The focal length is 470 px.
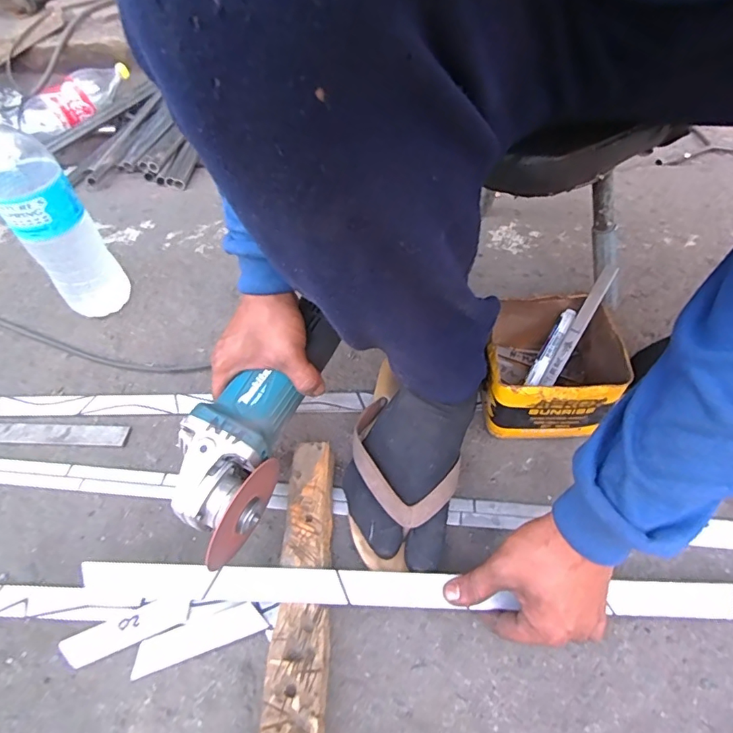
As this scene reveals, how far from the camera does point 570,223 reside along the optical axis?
69.0cm

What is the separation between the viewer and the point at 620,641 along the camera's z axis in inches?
14.61

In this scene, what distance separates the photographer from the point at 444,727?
34.3 cm

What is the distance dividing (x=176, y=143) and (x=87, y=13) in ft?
2.001

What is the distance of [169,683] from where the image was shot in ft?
1.210

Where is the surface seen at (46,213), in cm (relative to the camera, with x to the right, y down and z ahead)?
(-33.8, -16.1, 50.1)

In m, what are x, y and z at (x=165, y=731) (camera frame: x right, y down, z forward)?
(-0.148, 0.270, 0.350)

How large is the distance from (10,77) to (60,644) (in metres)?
1.332

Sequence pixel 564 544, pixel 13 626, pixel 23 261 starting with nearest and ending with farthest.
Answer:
pixel 564 544 < pixel 13 626 < pixel 23 261

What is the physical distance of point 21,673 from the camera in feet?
1.237

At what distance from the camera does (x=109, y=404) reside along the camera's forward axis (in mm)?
537

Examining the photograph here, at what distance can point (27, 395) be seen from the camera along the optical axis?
549 millimetres

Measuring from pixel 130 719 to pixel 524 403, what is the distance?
0.401 m

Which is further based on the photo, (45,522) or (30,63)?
(30,63)

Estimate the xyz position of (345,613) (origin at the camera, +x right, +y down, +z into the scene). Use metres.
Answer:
(-0.017, 0.204, 0.393)

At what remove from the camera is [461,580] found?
14.41 inches

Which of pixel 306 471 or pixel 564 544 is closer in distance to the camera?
pixel 564 544

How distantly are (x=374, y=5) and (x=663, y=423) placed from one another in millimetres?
259

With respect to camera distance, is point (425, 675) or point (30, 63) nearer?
point (425, 675)

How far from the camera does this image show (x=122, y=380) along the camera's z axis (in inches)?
22.08

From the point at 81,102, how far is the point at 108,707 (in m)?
1.123

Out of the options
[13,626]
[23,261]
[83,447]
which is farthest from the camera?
[23,261]

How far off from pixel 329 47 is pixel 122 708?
0.450 meters
